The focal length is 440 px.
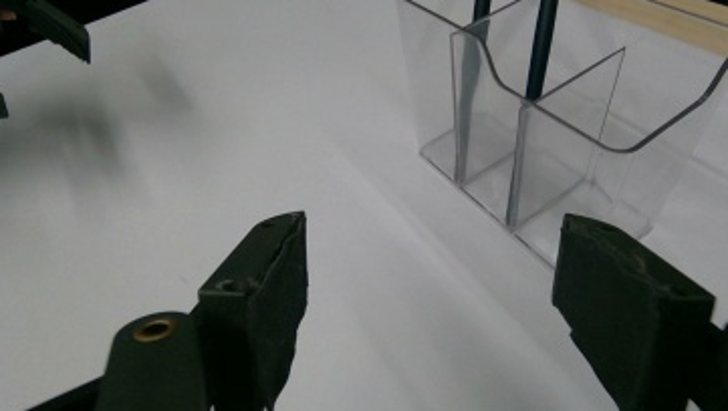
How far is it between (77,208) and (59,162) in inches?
2.64

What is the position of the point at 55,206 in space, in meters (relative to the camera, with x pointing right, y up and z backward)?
(-0.217, -0.001, -0.320)

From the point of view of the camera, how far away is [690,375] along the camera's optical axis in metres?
0.06

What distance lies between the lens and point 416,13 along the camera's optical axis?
19.1 centimetres

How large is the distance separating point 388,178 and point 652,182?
142 millimetres

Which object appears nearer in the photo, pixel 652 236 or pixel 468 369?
pixel 468 369

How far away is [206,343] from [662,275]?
7.4cm

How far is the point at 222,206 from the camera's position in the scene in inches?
11.18

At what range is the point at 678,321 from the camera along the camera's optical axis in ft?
0.20

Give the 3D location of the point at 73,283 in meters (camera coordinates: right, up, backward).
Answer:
(-0.172, -0.046, -0.269)

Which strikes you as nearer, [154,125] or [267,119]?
[267,119]

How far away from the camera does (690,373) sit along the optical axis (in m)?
0.06

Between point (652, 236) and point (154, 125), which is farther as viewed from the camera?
point (154, 125)

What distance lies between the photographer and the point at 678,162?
17.0 centimetres

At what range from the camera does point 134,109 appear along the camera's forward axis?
0.38m

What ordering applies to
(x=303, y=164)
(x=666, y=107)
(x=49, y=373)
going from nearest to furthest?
(x=666, y=107) < (x=49, y=373) < (x=303, y=164)

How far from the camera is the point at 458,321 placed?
20.0 cm

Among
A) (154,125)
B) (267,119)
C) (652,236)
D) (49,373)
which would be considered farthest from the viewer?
(154,125)

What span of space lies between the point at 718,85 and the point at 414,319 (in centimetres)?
14.9

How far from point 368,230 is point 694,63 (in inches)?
6.48

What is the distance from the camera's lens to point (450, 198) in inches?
9.75

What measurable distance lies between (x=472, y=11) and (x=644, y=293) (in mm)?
192

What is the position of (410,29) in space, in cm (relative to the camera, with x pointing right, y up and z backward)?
(2.2, 8.2, -20.3)
